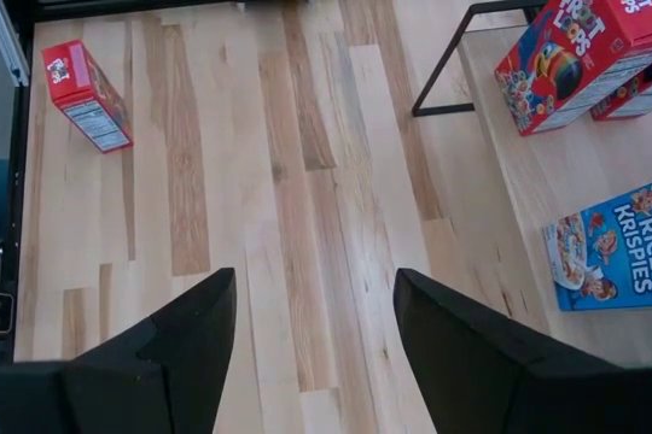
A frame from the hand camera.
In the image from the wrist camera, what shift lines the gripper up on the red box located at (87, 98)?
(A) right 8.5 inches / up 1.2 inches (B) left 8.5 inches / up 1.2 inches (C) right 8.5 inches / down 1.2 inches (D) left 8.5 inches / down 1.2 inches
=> B
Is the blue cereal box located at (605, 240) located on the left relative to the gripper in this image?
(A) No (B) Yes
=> A
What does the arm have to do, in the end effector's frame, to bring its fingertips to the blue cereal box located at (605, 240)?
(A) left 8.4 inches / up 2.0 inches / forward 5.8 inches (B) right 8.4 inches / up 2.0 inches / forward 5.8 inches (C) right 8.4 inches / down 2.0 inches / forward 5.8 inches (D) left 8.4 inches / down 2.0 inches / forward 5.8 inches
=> C
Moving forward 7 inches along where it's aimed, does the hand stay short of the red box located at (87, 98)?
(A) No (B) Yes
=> B
